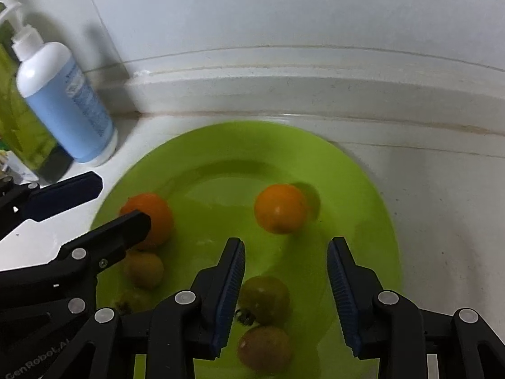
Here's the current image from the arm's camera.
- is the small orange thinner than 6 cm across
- Yes.
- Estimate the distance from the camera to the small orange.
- About 16.1 cm.
